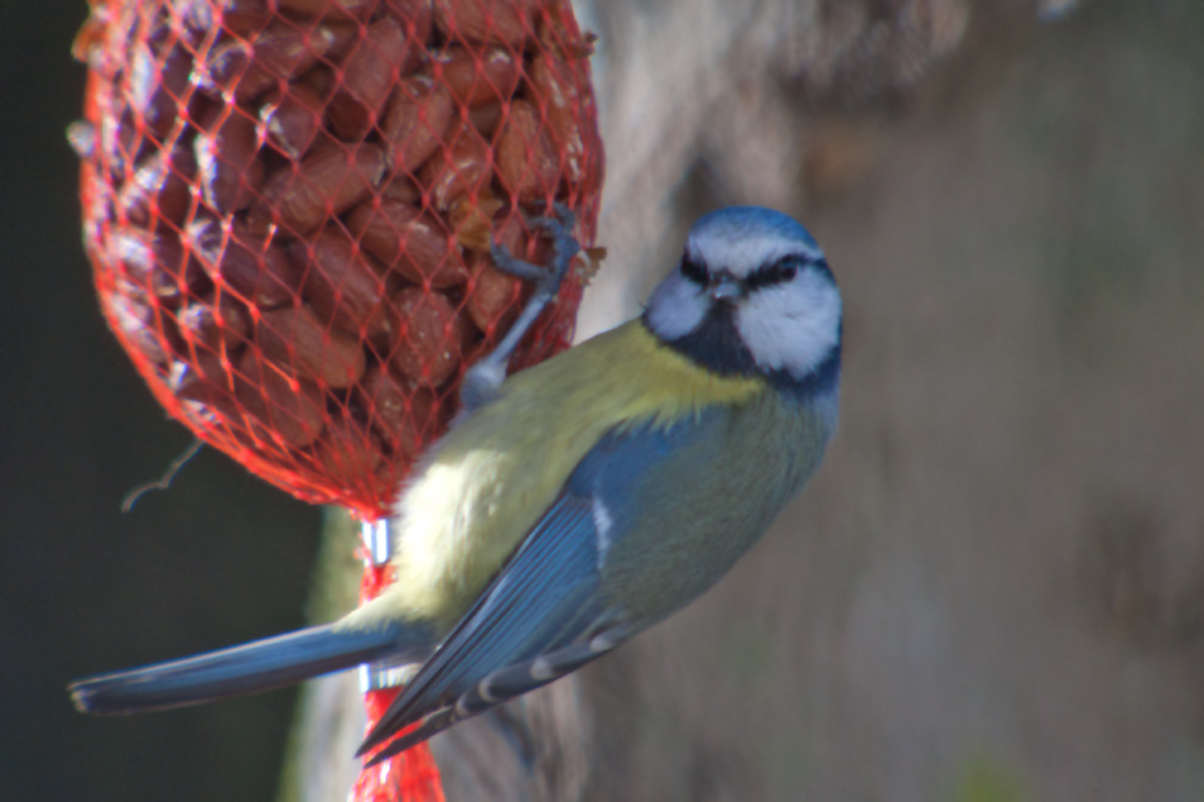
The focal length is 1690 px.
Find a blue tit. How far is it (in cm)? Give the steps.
Position in the image: (577, 489)
Edge pixels: (95, 712), (836, 291)
Size in pixels = sqrt((836 - 95)^2 + (712 - 291)^2) = 852 px
Real size: about 11.0 cm
Depth = focal length * real size / size in pixels = 1690 * 11.0 / 852 = 21.8 cm
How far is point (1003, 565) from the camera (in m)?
0.265
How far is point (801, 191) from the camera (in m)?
0.269
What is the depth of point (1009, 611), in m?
0.265
